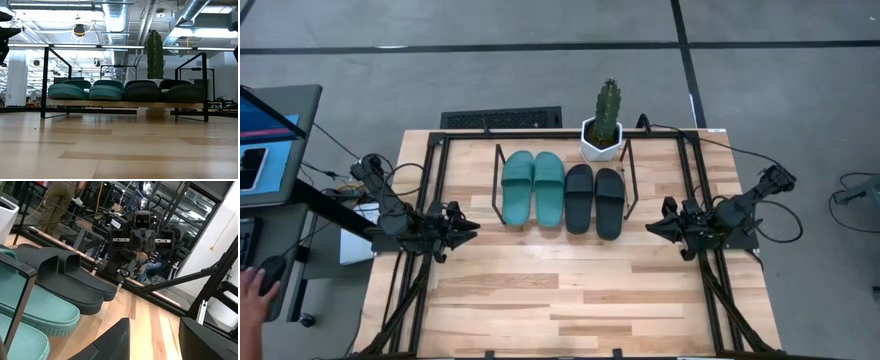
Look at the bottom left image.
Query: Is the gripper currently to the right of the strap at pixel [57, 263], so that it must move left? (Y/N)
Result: Y.
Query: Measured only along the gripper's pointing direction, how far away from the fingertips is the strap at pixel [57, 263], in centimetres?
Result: The remaining forward travel before the fingers are even with the strap at pixel [57, 263] is 31.4 cm.
